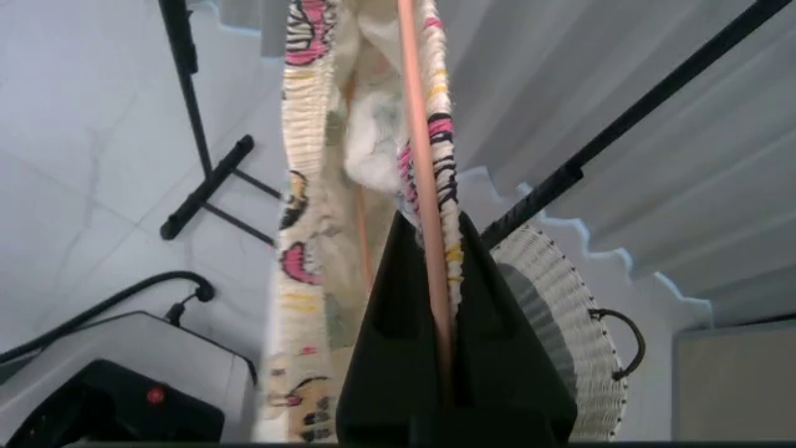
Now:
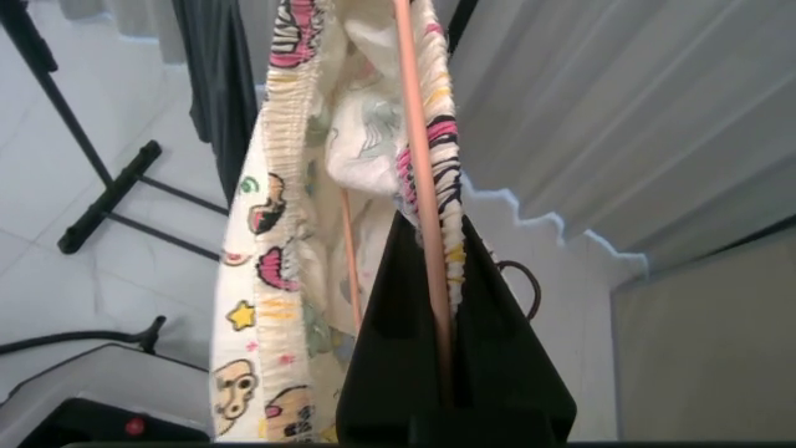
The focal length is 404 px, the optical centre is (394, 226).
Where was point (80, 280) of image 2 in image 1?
[176, 267]
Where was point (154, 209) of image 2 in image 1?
[245, 203]
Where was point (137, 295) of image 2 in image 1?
[227, 287]
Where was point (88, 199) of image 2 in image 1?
[189, 188]
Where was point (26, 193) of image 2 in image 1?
[131, 175]
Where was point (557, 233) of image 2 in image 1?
[625, 270]
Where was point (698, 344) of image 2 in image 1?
[772, 409]
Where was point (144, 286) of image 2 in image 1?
[234, 280]
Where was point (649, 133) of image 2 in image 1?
[753, 191]
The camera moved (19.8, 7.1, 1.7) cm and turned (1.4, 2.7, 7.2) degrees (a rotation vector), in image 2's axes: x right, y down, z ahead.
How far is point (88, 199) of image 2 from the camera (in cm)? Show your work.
Match in image 1: (189, 188)
Lens distortion: small
Without the rotation = (189, 188) rotated by (-1.4, -2.7, -7.2) degrees = (162, 225)
Shift in x = 162 - 88 = 74 px
Pixels from centre = 162 - 394 = -232 px
Depth = (focal length * move right - pixels from centre * move ahead) / shift = (404 * 19.8 - (-232) * 1.7) / 74 = (7999.2 - (-394.4)) / 74 = 8393.6 / 74 = 113.4 cm
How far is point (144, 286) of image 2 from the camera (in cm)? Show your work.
Match in image 1: (234, 280)
Lens distortion: small
Without the rotation = (234, 280) rotated by (-1.4, -2.7, -7.2) degrees = (220, 313)
Shift in x = 220 - 144 = 76 px
Pixels from centre = 220 - 394 = -174 px
Depth = (focal length * move right - pixels from centre * move ahead) / shift = (404 * 19.8 - (-174) * 1.7) / 76 = (7999.2 - (-295.8)) / 76 = 8295 / 76 = 109.1 cm
